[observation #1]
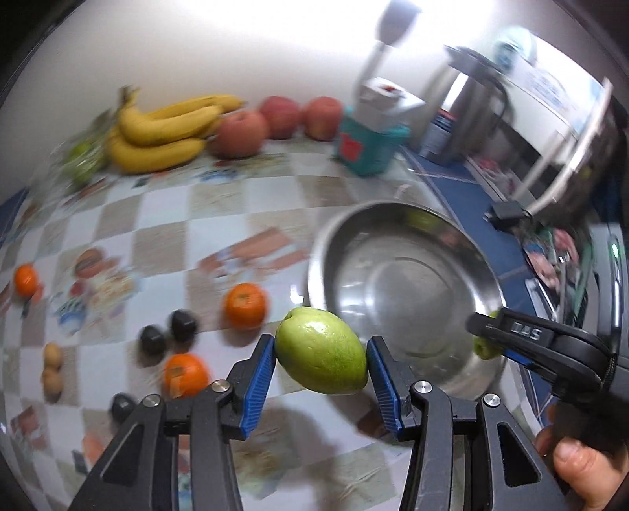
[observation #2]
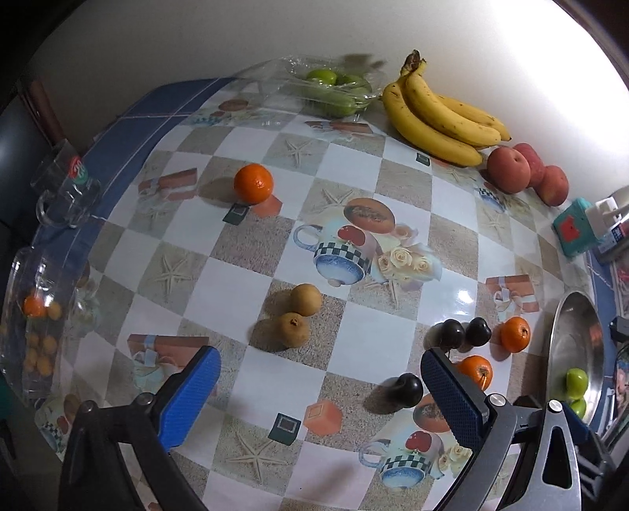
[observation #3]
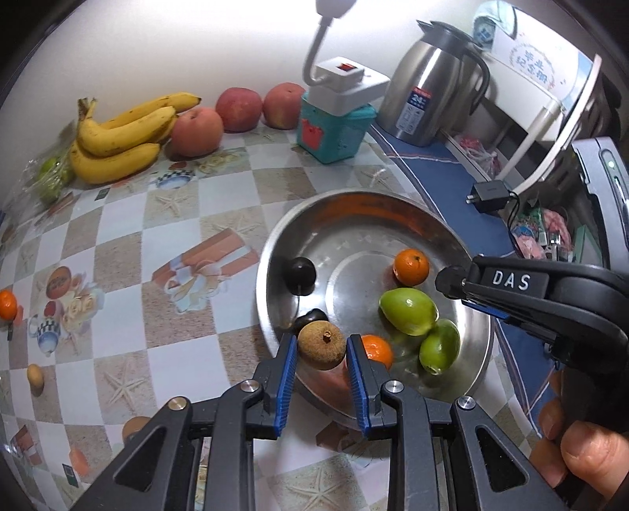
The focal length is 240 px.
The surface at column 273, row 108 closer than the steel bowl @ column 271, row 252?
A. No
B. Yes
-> A
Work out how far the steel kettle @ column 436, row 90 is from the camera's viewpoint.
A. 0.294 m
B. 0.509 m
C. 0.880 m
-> A
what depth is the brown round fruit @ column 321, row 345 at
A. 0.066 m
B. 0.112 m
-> B
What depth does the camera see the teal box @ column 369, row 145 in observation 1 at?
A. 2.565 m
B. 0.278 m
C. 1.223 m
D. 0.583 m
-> B
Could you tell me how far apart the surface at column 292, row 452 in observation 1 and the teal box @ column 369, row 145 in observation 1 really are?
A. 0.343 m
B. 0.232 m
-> A
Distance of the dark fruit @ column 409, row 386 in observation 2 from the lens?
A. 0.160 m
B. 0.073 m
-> A
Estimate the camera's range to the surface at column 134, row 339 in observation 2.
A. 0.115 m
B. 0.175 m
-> B
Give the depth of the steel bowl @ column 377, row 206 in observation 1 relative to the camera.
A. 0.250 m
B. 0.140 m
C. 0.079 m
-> A
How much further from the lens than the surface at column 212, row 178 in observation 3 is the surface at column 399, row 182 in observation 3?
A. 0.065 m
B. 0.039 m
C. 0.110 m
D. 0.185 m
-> A
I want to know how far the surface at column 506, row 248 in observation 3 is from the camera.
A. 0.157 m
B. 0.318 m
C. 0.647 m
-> B
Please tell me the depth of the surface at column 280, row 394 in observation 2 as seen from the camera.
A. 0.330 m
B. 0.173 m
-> B
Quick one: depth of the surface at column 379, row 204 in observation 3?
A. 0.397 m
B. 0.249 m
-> B
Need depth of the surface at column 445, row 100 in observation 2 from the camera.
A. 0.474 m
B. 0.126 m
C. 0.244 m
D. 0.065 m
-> C
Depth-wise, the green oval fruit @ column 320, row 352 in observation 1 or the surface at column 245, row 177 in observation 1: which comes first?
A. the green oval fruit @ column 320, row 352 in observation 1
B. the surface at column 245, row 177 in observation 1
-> A
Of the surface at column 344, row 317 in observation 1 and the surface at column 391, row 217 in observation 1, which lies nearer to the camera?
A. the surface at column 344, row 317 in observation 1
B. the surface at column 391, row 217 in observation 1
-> A
